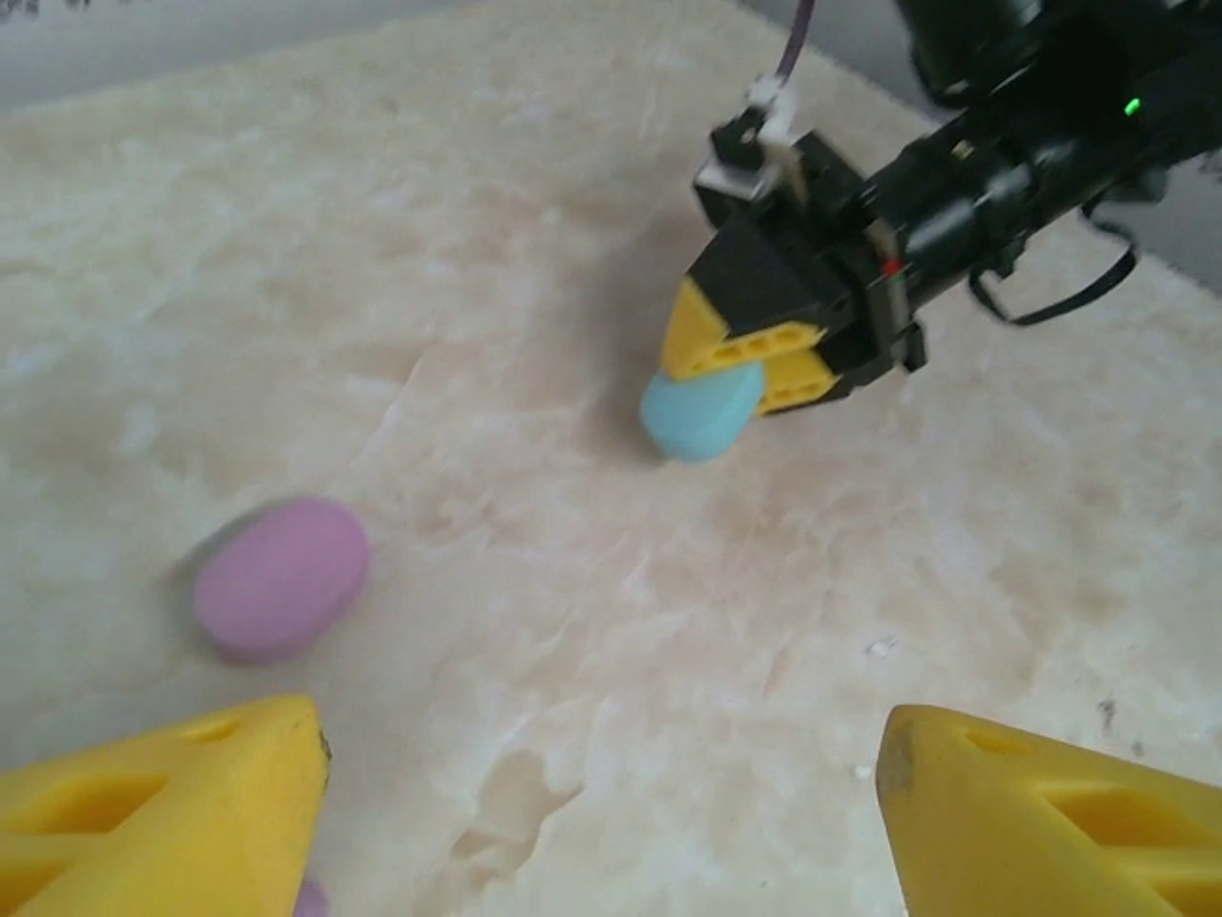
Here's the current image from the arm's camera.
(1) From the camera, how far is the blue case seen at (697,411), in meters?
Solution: Around 0.305 m
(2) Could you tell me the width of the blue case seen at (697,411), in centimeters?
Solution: Around 3.3 cm
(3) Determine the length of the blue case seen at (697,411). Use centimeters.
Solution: Around 4.7 cm
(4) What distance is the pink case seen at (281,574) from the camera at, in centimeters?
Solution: Around 24.6 cm
